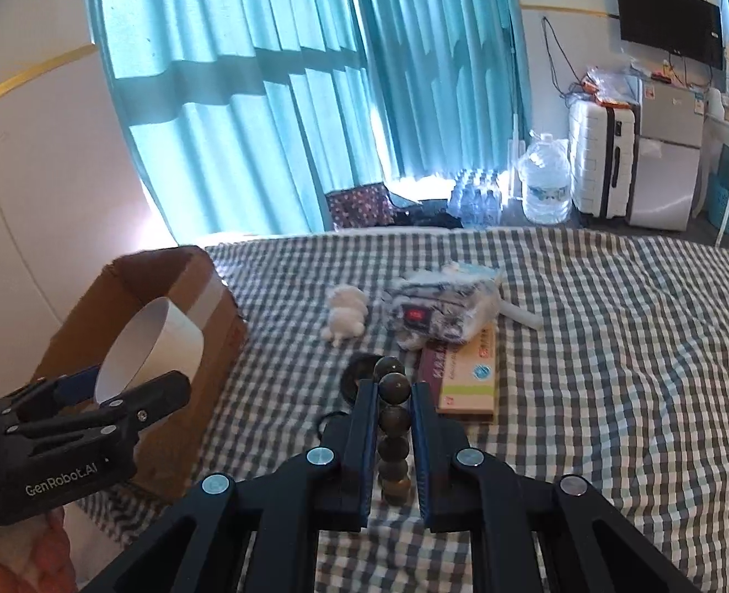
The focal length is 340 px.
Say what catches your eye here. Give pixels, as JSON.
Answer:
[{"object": "dark bead bracelet", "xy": [394, 418]}]

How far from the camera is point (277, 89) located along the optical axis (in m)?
1.064

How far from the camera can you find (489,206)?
1507 millimetres

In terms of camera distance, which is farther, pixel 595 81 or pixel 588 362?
pixel 595 81

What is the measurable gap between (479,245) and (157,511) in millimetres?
533

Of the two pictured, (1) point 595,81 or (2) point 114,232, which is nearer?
(2) point 114,232

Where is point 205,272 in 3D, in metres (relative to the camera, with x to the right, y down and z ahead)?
(-0.186, -0.028, 0.368)

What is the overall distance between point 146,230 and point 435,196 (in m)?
1.612

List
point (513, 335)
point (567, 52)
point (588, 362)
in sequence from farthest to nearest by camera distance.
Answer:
point (567, 52)
point (513, 335)
point (588, 362)

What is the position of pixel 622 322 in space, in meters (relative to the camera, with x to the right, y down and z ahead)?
(0.293, 0.029, 0.307)

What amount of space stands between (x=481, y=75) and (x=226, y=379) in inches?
76.05

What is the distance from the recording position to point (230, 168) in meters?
0.972

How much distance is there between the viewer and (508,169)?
69.71 inches

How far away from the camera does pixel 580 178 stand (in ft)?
4.347

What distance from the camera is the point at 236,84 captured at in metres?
0.890

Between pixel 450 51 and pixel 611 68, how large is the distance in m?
0.906

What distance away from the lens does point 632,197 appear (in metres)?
1.251

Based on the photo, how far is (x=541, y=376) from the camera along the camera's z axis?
299 millimetres
